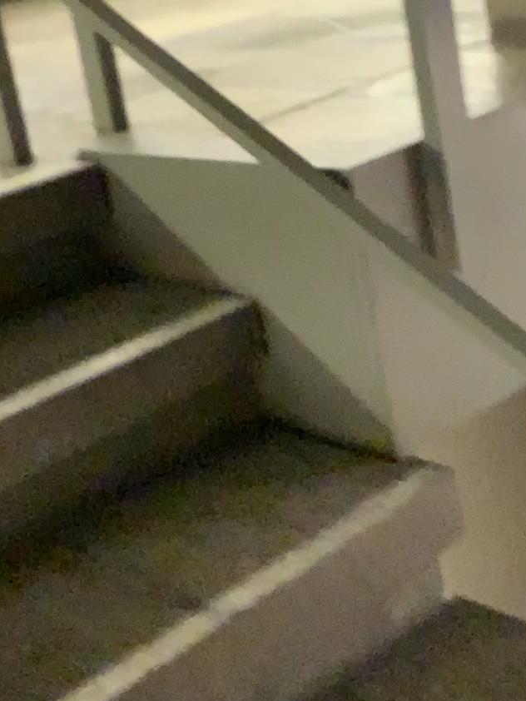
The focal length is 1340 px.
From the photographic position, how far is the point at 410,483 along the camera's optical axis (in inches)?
60.9

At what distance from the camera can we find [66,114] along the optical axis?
96.8 inches

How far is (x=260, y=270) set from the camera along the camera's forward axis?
63.8 inches

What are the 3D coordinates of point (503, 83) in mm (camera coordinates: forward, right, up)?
(2031, 371, 410)

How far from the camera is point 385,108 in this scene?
1.78 metres

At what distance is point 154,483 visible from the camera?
1.62 meters

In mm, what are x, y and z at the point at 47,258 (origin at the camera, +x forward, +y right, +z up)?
(1766, -283, 122)

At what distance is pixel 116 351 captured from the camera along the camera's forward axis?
1.54 metres

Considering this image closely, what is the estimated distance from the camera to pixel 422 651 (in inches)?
59.2

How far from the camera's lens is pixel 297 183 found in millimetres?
1508

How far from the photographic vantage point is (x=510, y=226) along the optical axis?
1.61 metres

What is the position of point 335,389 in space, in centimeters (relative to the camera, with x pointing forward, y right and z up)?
(161, 9, -5)
